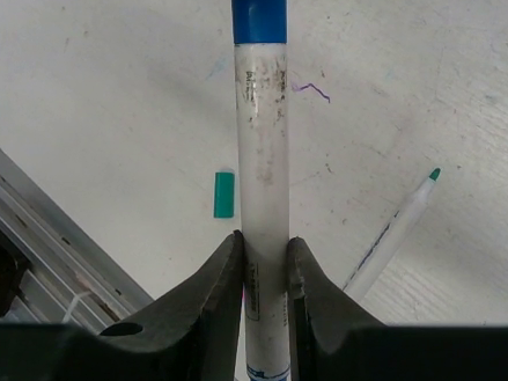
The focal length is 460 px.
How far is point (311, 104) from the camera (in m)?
0.280
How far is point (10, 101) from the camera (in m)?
0.396
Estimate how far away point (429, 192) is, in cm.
25.2
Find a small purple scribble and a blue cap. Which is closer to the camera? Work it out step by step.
Small purple scribble: pixel (310, 86), depth ≈ 28.0 cm
Blue cap: pixel (258, 12), depth ≈ 11.7 cm
Comparison: 11.7 < 28.0
Closer: blue cap
